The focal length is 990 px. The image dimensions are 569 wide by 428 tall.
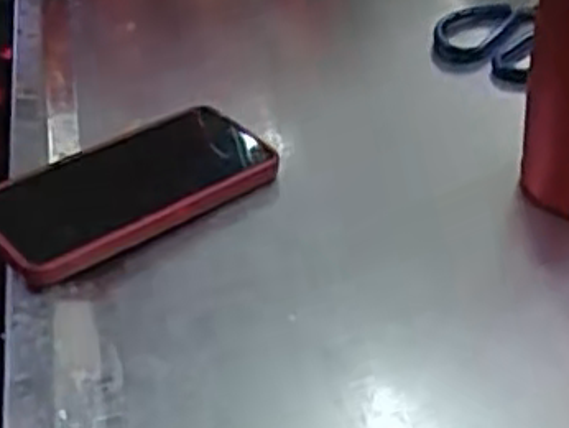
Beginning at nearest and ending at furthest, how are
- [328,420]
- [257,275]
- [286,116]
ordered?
[328,420]
[257,275]
[286,116]

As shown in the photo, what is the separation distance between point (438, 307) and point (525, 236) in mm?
81

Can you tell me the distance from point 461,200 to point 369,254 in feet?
0.249

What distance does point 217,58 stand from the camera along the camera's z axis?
33.97 inches

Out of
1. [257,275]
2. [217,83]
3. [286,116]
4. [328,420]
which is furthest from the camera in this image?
[286,116]

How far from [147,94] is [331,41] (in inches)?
7.19

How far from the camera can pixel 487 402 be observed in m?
0.459

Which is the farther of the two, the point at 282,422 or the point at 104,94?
the point at 104,94

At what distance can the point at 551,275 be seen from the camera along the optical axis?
0.525 meters

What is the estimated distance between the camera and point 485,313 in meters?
0.495

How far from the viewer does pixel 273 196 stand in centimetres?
57.3

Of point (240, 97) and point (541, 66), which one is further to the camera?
point (240, 97)

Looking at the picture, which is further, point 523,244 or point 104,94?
point 104,94

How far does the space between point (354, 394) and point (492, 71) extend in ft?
1.055

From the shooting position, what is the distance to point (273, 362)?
0.481 meters

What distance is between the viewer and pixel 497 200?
568mm

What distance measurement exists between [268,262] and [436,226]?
0.303 ft

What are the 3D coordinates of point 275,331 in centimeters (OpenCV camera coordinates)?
(-0.5, 5.7, 49.5)

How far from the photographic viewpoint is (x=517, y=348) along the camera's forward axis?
1.579 feet

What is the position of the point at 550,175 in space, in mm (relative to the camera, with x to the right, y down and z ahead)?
(146, -22, 554)

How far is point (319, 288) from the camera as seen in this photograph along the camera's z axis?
0.515 m

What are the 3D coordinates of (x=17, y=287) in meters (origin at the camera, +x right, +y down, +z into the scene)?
(-0.139, 0.038, 0.512)
